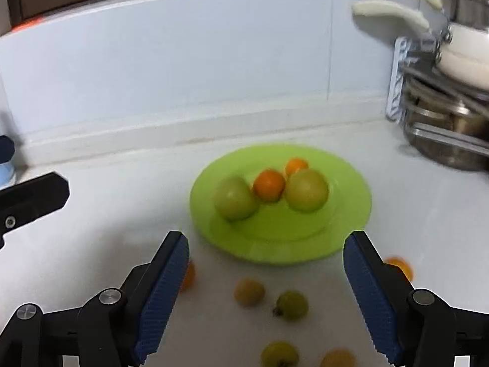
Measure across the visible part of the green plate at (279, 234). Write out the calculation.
True size ~ 21.3 cm
Opposite edges: (190, 204), (371, 204)
Size in the image = 371 - 190 = 181 px
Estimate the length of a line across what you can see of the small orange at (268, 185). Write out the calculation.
True size ~ 3.9 cm
Opposite edges: (260, 199), (278, 172)
Size in the image = sqrt((278 - 260)**2 + (199 - 172)**2) = 32 px
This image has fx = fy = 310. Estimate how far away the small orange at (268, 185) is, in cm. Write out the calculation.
Distance = focal length * true size / size in the image = 310 * 3.9 / 32 = 37.8 cm
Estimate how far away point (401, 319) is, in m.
0.067
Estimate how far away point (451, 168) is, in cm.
42.7
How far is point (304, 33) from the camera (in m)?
0.473
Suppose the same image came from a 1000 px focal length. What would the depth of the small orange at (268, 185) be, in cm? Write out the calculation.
Distance = focal length * true size / size in the image = 1000 * 3.9 / 32 = 121.9 cm
